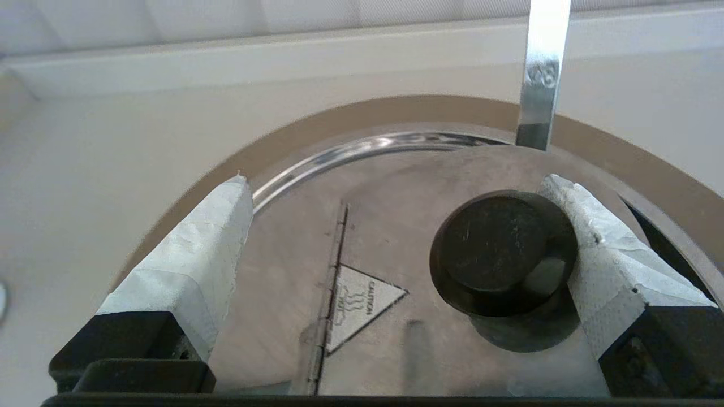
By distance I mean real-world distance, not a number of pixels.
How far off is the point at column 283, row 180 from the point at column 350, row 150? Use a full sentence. The distance separating the point at column 350, row 150 and the point at column 283, row 180 is roughly 0.044 meters.
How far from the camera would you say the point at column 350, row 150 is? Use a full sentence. The camera sees the point at column 350, row 150 at a depth of 0.221 meters.
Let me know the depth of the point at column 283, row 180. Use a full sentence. Seen from the camera, the point at column 283, row 180 lies at a depth of 0.209 meters.
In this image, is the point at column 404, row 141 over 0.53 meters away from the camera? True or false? False.
